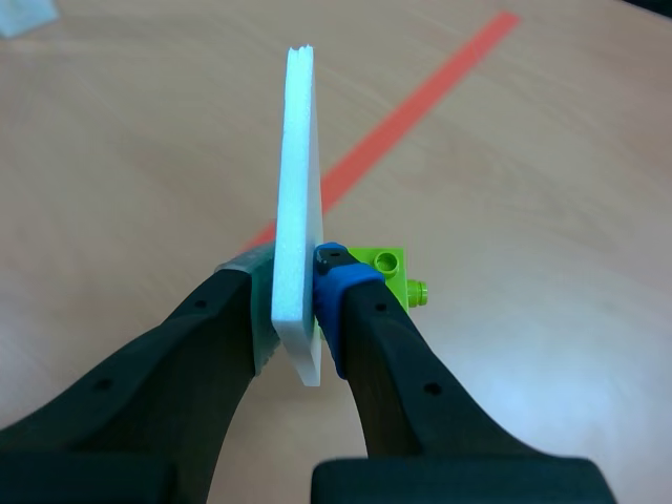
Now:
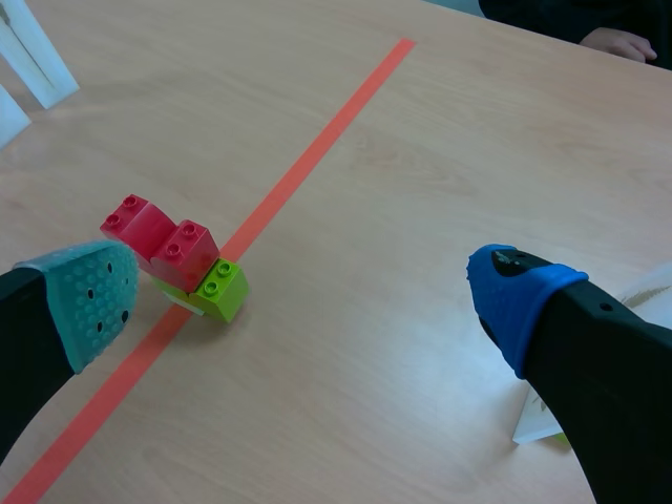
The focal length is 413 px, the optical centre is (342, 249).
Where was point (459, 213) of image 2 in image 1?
[584, 276]
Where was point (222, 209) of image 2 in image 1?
[220, 216]
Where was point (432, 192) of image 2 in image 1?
[542, 235]
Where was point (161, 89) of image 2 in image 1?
[168, 34]
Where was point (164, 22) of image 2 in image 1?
out of view
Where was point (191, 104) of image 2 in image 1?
[205, 59]
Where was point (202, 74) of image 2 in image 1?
[227, 21]
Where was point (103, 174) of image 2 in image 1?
[61, 139]
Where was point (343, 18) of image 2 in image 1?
out of view
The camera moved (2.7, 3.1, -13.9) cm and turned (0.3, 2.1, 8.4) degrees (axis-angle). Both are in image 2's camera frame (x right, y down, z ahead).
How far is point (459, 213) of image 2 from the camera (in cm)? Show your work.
In image 1: (584, 276)
Lens distortion: small
With the camera's turn undone = (584, 276) rotated by (-0.3, -2.1, -8.4) degrees = (566, 244)
Shift in x = 566 - 459 = 107 px
Pixels from centre = 566 - 342 = 224 px
Depth = (focal length · move right - pixels from centre · move ahead) / shift = (413 · 2.7 - 224 · (-13.9)) / 107 = (1115.1 - (-3113.6)) / 107 = 4228.7 / 107 = 39.5 cm
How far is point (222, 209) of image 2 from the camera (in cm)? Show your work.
In image 1: (220, 216)
Lens distortion: small
With the camera's turn undone = (220, 216) rotated by (-0.3, -2.1, -8.4) degrees = (200, 237)
Shift in y = 237 - 209 = 28 px
Pixels from centre = 237 - 249 = -12 px
Depth = (focal length · move down - pixels from centre · move ahead) / shift = (413 · 3.1 - (-12) · (-13.9)) / 28 = (1280.3 - 166.8) / 28 = 1113.5 / 28 = 39.8 cm
